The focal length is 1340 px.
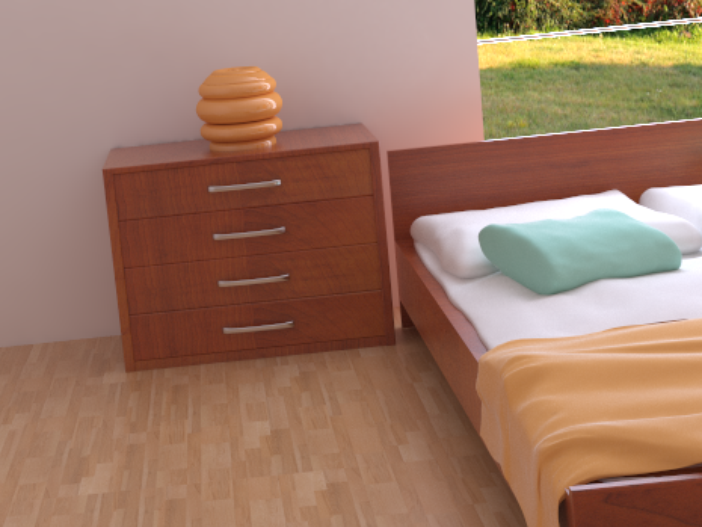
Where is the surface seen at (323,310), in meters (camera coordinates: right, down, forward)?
(-0.08, 0.14, 4.03)

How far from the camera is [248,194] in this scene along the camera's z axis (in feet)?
12.9

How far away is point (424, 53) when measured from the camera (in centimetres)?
430

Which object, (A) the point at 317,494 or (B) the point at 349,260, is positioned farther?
(B) the point at 349,260

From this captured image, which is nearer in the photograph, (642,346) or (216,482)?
(642,346)

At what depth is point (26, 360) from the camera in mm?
4201

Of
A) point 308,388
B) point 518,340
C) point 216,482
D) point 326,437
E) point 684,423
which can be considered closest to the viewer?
point 684,423

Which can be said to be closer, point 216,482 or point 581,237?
point 216,482

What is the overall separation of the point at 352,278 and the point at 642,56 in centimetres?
301

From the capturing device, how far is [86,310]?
4365mm

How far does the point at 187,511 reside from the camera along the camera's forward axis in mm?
3005

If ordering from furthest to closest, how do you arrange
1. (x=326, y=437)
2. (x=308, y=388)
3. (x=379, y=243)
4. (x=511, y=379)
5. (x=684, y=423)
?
(x=379, y=243) > (x=308, y=388) > (x=326, y=437) > (x=511, y=379) > (x=684, y=423)

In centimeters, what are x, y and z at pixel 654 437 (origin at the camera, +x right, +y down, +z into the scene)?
(51, 29, 236)

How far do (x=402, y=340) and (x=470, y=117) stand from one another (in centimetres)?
78

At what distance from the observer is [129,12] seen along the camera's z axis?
4.16 m

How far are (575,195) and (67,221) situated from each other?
161 cm

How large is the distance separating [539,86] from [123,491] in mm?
3906

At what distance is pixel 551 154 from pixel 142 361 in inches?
54.9

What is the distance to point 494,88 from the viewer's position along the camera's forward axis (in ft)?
21.2

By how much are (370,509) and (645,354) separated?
2.20 feet

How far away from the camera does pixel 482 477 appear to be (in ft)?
10.1

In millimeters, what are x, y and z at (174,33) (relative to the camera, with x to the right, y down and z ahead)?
(-559, -728, 4189)

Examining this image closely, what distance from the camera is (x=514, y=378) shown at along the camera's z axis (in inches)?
107
